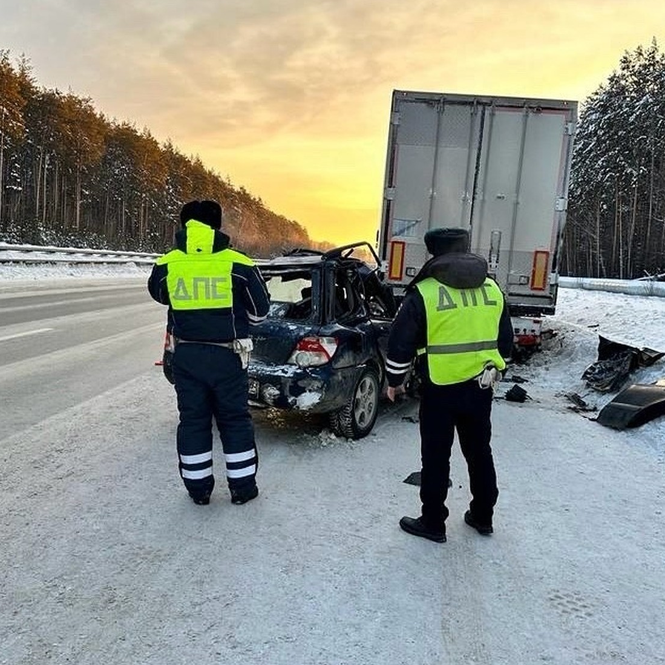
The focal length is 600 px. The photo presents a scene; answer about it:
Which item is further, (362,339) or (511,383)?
(511,383)

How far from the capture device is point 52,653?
2.32 meters

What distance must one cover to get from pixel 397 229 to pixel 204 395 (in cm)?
551

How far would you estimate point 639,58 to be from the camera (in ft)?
155

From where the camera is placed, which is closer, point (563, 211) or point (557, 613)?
point (557, 613)

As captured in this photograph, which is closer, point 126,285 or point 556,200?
point 556,200

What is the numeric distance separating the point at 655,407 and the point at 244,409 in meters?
4.27

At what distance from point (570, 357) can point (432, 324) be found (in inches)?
265

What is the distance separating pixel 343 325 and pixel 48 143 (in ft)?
188

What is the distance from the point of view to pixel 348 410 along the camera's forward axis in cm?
516

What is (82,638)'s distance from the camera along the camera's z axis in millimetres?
2416

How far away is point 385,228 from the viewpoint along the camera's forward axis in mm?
8686

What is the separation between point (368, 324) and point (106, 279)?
71.1ft

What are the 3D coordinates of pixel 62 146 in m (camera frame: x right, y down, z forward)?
(-24.39, -16.75, 54.19)

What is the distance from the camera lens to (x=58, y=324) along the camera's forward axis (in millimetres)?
11079

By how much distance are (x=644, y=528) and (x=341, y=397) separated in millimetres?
2386

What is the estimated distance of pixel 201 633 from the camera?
248cm

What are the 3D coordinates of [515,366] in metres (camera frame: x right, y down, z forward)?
(2.88, 0.54, 9.40)

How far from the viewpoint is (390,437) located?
17.7 ft

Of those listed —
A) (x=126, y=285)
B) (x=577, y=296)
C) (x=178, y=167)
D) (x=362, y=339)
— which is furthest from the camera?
(x=178, y=167)

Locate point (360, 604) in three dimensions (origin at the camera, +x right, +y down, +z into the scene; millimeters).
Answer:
(132, 1258, 2755)

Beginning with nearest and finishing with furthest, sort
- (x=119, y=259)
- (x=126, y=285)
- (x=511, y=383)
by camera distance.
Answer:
(x=511, y=383), (x=126, y=285), (x=119, y=259)

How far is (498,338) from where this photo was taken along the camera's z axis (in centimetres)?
363
